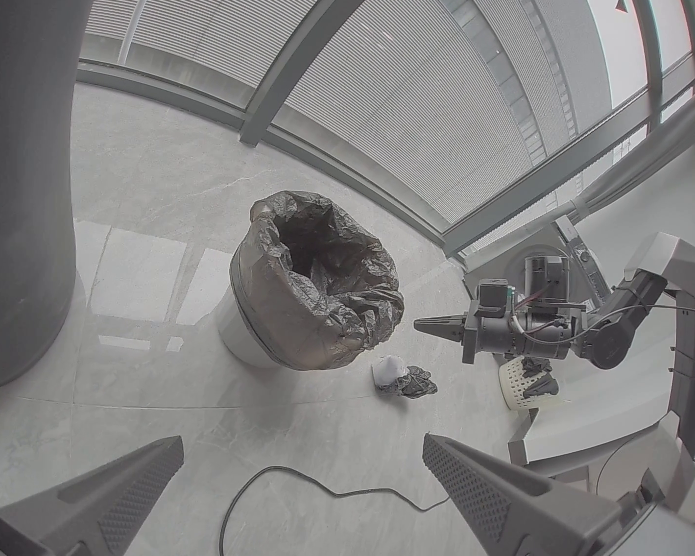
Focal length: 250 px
**nearer the camera? the surface at (232,231) or the surface at (400,267)**
Pretty sure it's the surface at (232,231).

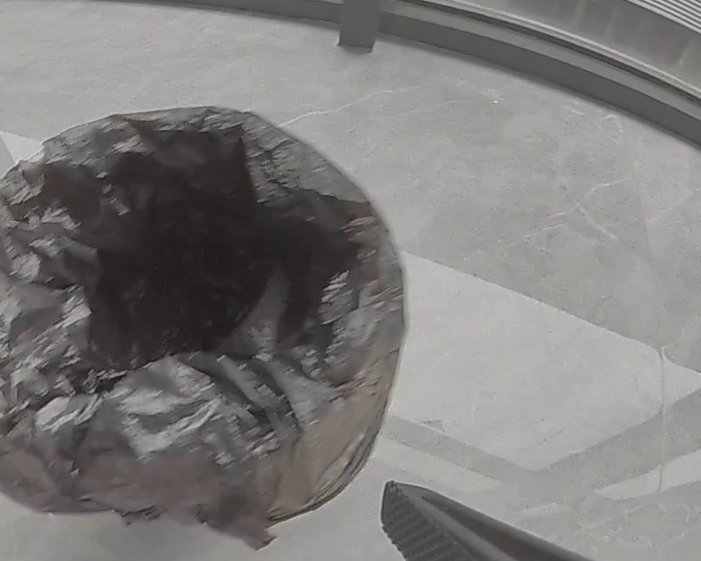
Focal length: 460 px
**nearer the camera? the surface at (553,359) or the surface at (309,250)**
Pretty sure it's the surface at (309,250).

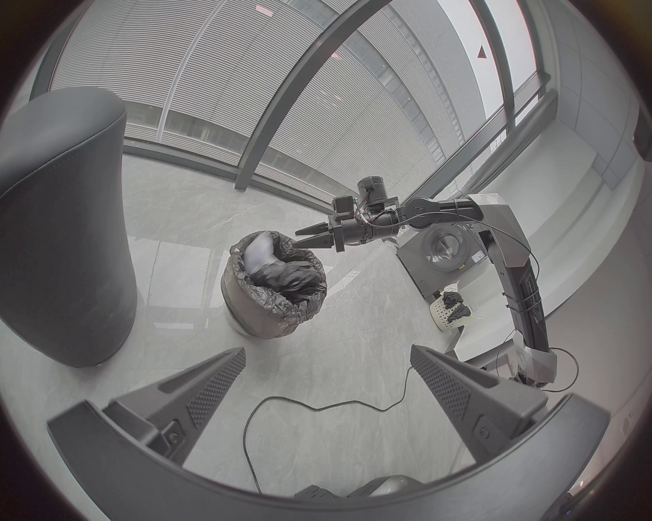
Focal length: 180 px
**nearer the camera? the surface at (329,370) or the surface at (411,126)**
Pretty sure it's the surface at (329,370).

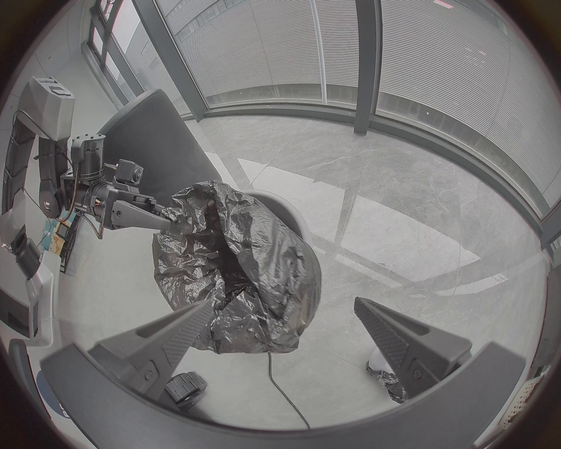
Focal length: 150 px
**nearer the camera? the surface at (191,105) or the surface at (309,345)**
Pretty sure it's the surface at (309,345).

